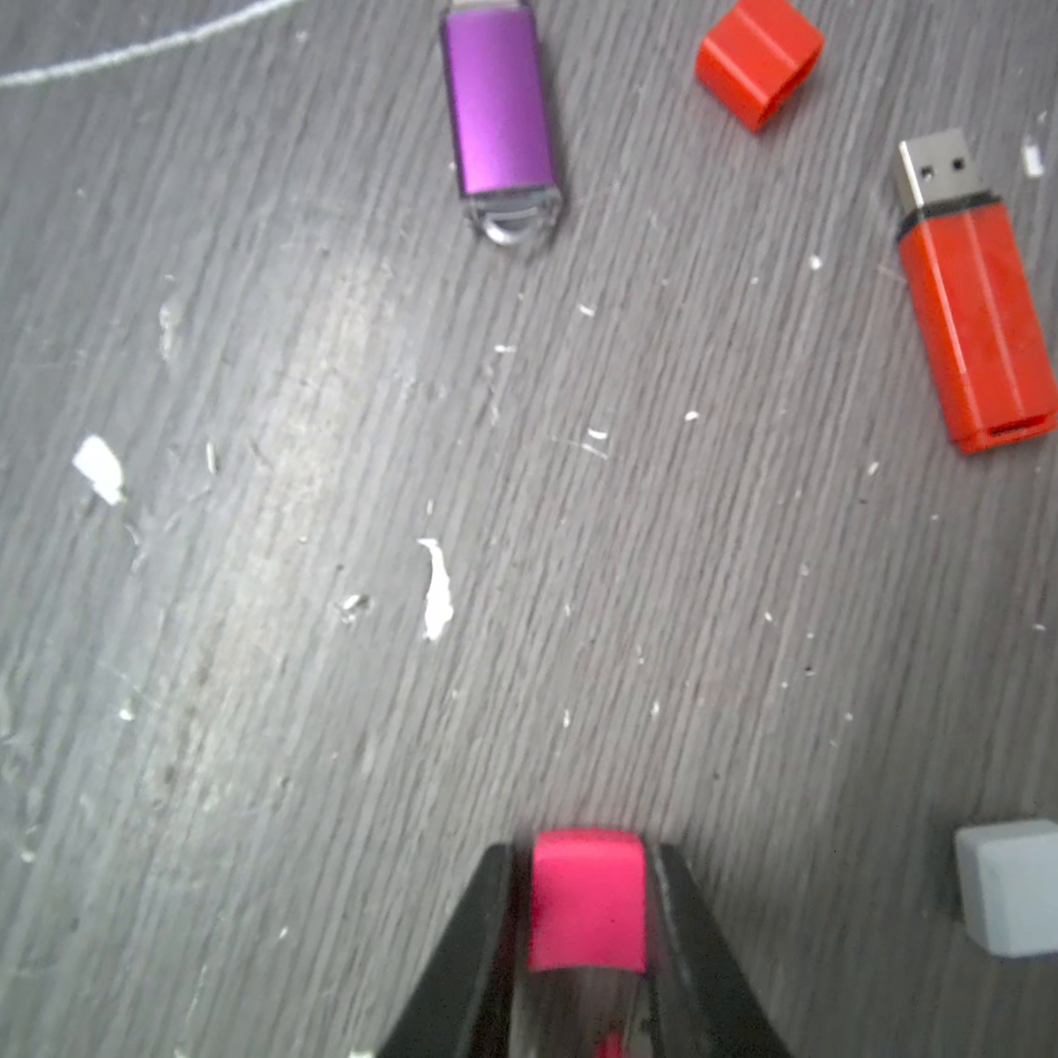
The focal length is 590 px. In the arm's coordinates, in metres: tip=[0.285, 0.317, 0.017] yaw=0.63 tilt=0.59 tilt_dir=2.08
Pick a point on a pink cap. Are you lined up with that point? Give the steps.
Pink cap: pixel (588, 917)
Going straight down, the gripper lands at: (596, 871)
Offset right in the picture: about -0.002 m
Offset up in the picture: about -0.002 m
Picture right, in the arm's axes = (cos(yaw), sin(yaw)) = (cos(0.63), sin(0.63)) = (0.808, 0.589)
Picture up, in the arm's axes = (-sin(yaw), cos(yaw)) = (-0.589, 0.808)
Move = offset right * picture right + offset up * picture up = -0.002 * (0.808, 0.589) + (-0.002) * (-0.589, 0.808) = (0.000, -0.003) m
Goal = tip + move = (0.285, 0.317) + (0.000, -0.003) = (0.285, 0.314) m
Length of the move = sqrt(0.000^2 + (-0.003)^2) = 0.003 m
Lined up (within 0.02 m)? 0.003 < 0.02, so yes
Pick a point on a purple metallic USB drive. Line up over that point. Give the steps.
Purple metallic USB drive: pixel (499, 121)
Going straight down, the gripper lands at: (596, 871)
Offset right in the picture: about -0.018 m
Offset up in the picture: about 0.117 m
Picture right, in the arm's axes = (cos(yaw), sin(yaw)) = (cos(0.63), sin(0.63)) = (0.808, 0.589)
Picture up, in the arm's axes = (-sin(yaw), cos(yaw)) = (-0.589, 0.808)
Move = offset right * picture right + offset up * picture up = -0.018 * (0.808, 0.589) + 0.117 * (-0.589, 0.808) = (-0.083, 0.084) m
Goal = tip + move = (0.285, 0.317) + (-0.083, 0.084) = (0.202, 0.401) m
Length of the move = sqrt((-0.083)^2 + 0.084^2) = 0.118 m
Lined up before moving (within 0.02 m)? 0.118 >= 0.02, so no
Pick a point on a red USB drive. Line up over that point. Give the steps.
Red USB drive: pixel (977, 320)
Going straight down, the gripper lands at: (596, 871)
Offset right in the picture: about 0.064 m
Offset up in the picture: about 0.086 m
Picture right, in the arm's axes = (cos(yaw), sin(yaw)) = (cos(0.63), sin(0.63)) = (0.808, 0.589)
Picture up, in the arm's axes = (-sin(yaw), cos(yaw)) = (-0.589, 0.808)
Move = offset right * picture right + offset up * picture up = 0.064 * (0.808, 0.589) + 0.086 * (-0.589, 0.808) = (0.001, 0.107) m
Goal = tip + move = (0.285, 0.317) + (0.001, 0.107) = (0.286, 0.424) m
Length of the move = sqrt(0.001^2 + 0.107^2) = 0.107 m
Lined up before moving (within 0.02 m)? 0.107 >= 0.02, so no
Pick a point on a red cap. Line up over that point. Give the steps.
Red cap: pixel (760, 59)
Going straight down, the gripper lands at: (596, 871)
Offset right in the picture: about 0.028 m
Offset up in the picture: about 0.130 m
Picture right, in the arm's axes = (cos(yaw), sin(yaw)) = (cos(0.63), sin(0.63)) = (0.808, 0.589)
Picture up, in the arm's axes = (-sin(yaw), cos(yaw)) = (-0.589, 0.808)
Move = offset right * picture right + offset up * picture up = 0.028 * (0.808, 0.589) + 0.130 * (-0.589, 0.808) = (-0.054, 0.122) m
Goal = tip + move = (0.285, 0.317) + (-0.054, 0.122) = (0.231, 0.439) m
Length of the move = sqrt((-0.054)^2 + 0.122^2) = 0.133 m
Lined up before moving (within 0.02 m)? 0.133 >= 0.02, so no
